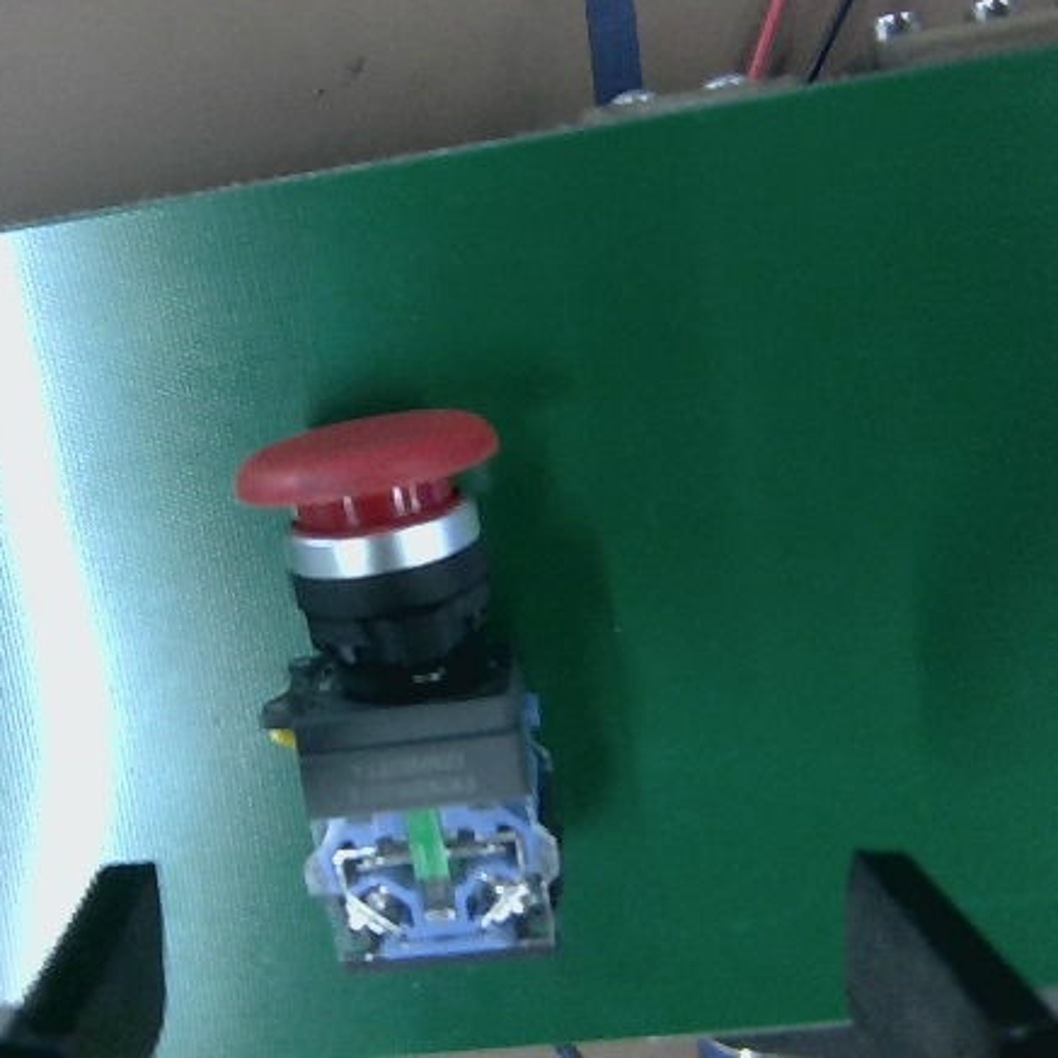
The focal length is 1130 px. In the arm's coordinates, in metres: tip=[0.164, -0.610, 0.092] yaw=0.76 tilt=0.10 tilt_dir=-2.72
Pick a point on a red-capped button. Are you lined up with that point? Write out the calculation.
Red-capped button: pixel (398, 710)
Where the gripper would land: (498, 856)
Error right in the picture ≈ -0.014 m
Error up in the picture ≈ 0.023 m
Picture right, in the arm's axes = (cos(yaw), sin(yaw)) = (cos(0.76), sin(0.76)) = (0.725, 0.689)
Picture up, in the arm's axes = (-sin(yaw), cos(yaw)) = (-0.689, 0.725)
Move = error right · picture right + error up · picture up = -0.014 · (0.725, 0.689) + 0.023 · (-0.689, 0.725) = (-0.026, 0.007) m
Goal = tip + move = (0.164, -0.610) + (-0.026, 0.007) = (0.138, -0.603) m
Distance to move = √((-0.026)² + 0.007²) = 0.027 m
Lined up (within 0.02 m)? 0.027 ≥ 0.02, so no
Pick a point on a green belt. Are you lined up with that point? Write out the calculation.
Green belt: pixel (846, 378)
Where the gripper would land: (498, 856)
Error right in the picture ≈ 0.057 m
Error up in the picture ≈ 0.070 m
Picture right, in the arm's axes = (cos(yaw), sin(yaw)) = (cos(0.76), sin(0.76)) = (0.725, 0.689)
Picture up, in the arm's axes = (-sin(yaw), cos(yaw)) = (-0.689, 0.725)
Move = error right · picture right + error up · picture up = 0.057 · (0.725, 0.689) + 0.070 · (-0.689, 0.725) = (-0.007, 0.090) m
Goal = tip + move = (0.164, -0.610) + (-0.007, 0.090) = (0.157, -0.520) m
Distance to move = √((-0.007)² + 0.090²) = 0.090 m
Lined up (within 0.02 m)? 0.090 ≥ 0.02, so no
